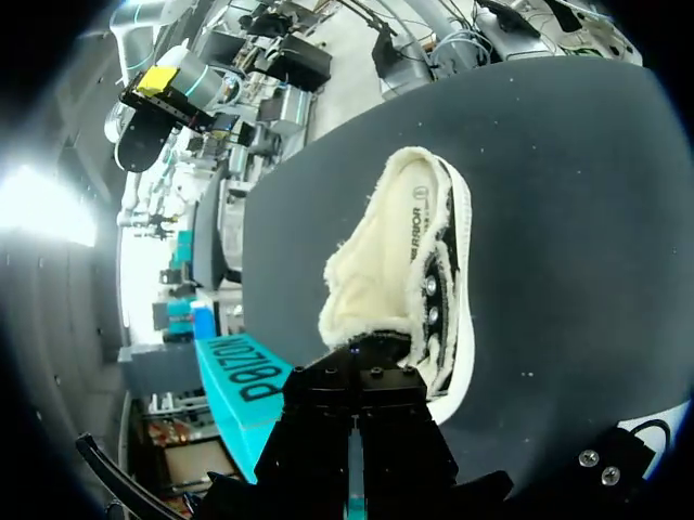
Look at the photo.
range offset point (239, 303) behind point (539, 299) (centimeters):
107
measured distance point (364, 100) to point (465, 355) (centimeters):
158
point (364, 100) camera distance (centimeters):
123
